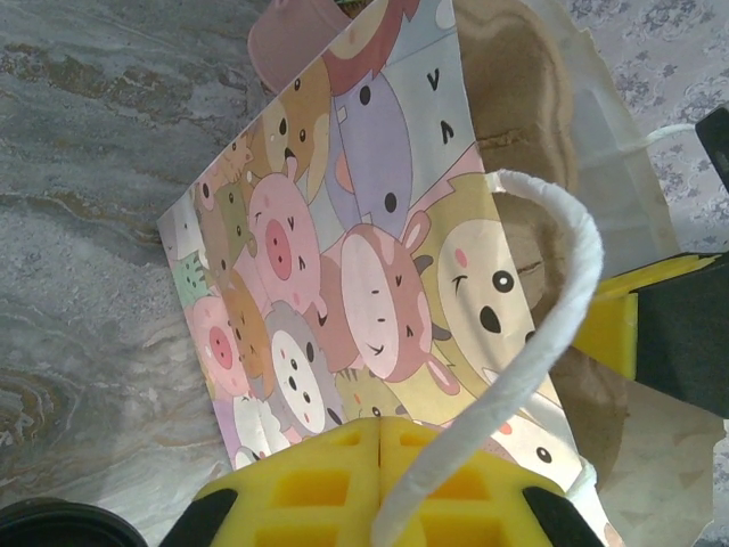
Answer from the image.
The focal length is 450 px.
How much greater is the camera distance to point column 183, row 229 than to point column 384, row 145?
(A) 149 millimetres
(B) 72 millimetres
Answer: (A)
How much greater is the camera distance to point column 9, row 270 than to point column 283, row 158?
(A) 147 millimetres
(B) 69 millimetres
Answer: (B)
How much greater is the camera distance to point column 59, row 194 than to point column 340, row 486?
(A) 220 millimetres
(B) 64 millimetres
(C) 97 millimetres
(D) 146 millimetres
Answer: (A)
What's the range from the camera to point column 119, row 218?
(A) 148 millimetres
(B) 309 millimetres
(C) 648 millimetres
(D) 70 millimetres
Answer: (B)
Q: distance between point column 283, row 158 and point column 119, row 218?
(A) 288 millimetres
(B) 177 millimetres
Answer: (B)
